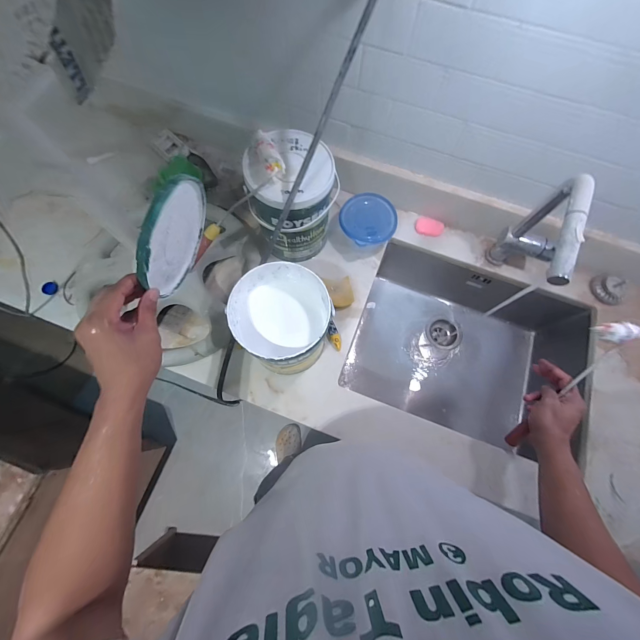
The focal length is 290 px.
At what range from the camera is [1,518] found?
0.617 m

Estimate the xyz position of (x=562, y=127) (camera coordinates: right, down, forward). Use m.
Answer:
(0.422, -0.334, 0.510)

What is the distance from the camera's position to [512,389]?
831 mm

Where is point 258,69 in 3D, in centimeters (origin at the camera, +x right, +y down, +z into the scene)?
(-13.2, -53.8, 63.1)

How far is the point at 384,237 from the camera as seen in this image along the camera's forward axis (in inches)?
28.08

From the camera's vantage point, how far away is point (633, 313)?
2.355ft

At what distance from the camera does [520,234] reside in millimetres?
640

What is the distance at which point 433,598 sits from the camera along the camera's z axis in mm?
215

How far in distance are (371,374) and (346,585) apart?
2.175ft

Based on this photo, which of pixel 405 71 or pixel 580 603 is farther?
pixel 405 71

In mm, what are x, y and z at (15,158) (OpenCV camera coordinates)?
(-693, -368, 667)

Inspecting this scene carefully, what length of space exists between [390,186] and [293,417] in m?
0.772

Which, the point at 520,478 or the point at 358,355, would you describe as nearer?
the point at 520,478

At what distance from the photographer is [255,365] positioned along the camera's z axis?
647 mm

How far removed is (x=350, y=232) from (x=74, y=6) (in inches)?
21.23

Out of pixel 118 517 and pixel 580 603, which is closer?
pixel 580 603

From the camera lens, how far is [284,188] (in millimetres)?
542

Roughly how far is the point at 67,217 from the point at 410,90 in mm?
853

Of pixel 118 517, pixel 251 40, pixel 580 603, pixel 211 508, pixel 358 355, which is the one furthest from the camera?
pixel 211 508

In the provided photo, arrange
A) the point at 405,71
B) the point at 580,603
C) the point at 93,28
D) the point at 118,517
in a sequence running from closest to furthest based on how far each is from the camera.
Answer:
the point at 580,603, the point at 118,517, the point at 93,28, the point at 405,71

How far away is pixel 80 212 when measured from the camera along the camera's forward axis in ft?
2.474

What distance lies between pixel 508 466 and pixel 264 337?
21.96 inches

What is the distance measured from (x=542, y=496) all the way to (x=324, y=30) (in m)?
0.850
